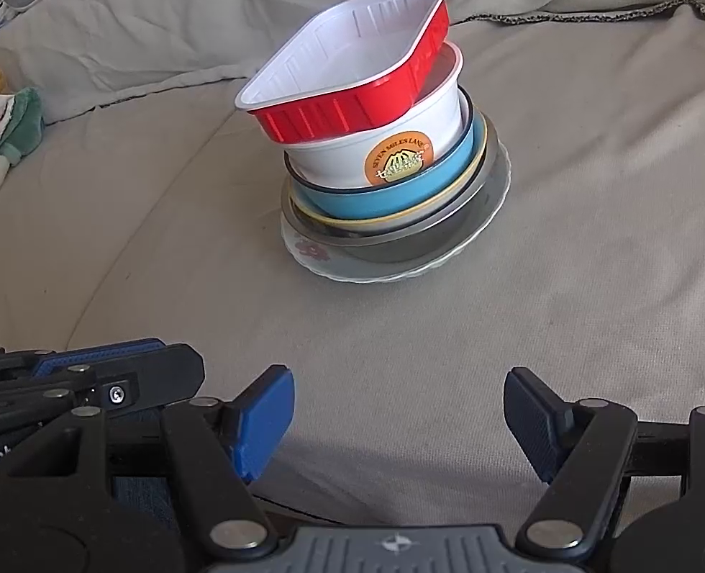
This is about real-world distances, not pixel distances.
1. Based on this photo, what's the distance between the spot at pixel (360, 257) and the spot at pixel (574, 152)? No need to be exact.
21 centimetres
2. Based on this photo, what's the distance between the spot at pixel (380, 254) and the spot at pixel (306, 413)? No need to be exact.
12 centimetres
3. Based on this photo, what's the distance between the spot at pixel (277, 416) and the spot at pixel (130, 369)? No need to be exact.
6 centimetres
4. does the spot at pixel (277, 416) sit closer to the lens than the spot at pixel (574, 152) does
yes
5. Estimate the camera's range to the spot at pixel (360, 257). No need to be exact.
37 centimetres
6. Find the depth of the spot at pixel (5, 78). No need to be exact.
101 centimetres
